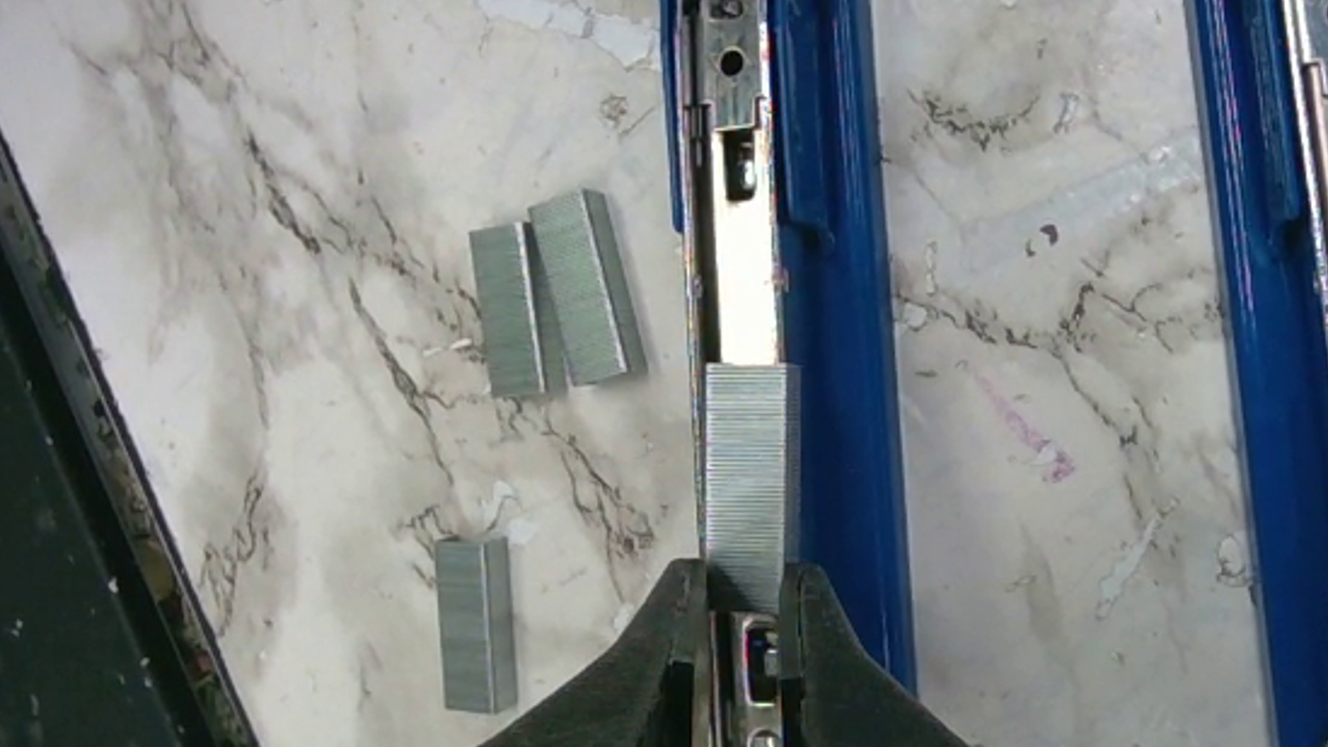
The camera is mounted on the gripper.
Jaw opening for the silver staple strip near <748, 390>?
1.3 cm.
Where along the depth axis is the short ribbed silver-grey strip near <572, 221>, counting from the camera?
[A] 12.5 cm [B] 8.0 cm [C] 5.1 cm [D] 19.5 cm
[D] 19.5 cm
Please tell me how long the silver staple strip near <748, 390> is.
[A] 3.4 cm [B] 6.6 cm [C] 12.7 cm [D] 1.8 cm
[A] 3.4 cm
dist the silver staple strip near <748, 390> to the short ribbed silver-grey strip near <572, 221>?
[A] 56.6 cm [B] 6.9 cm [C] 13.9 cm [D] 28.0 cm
[B] 6.9 cm
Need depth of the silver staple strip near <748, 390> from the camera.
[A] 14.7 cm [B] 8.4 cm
[A] 14.7 cm
